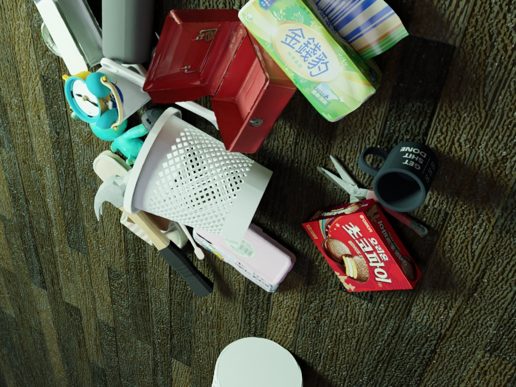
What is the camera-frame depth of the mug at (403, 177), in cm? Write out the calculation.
Opposite edges: (358, 164), (437, 164)
Actual size parallel to the image plane ≈ 11.3 cm
Apparent size = 437 - 358 = 79 px
Focal length ≈ 560 px
Depth = focal length * actual size / apparent size = 560 * 11.3 / 79 = 80.1 cm
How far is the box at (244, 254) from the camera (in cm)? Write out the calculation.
Opposite edges: (193, 229), (278, 287)
Actual size parallel to the image plane ≈ 19.8 cm
Apparent size = sqrt((278 - 193)^2 + (287 - 229)^2) = 103 px
Depth = focal length * actual size / apparent size = 560 * 19.8 / 103 = 107.7 cm
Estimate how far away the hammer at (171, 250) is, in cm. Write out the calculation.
Opposite edges: (97, 189), (212, 287)
Actual size parallel to the image plane ≈ 30.3 cm
Apparent size = sqrt((212 - 97)^2 + (287 - 189)^2) = 151 px
Depth = focal length * actual size / apparent size = 560 * 30.3 / 151 = 112.4 cm
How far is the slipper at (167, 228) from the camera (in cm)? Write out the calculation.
Opposite edges: (101, 152), (181, 247)
Actual size parallel to the image plane ≈ 25.9 cm
Apparent size = sqrt((181 - 101)^2 + (247 - 152)^2) = 124 px
Depth = focal length * actual size / apparent size = 560 * 25.9 / 124 = 117.0 cm
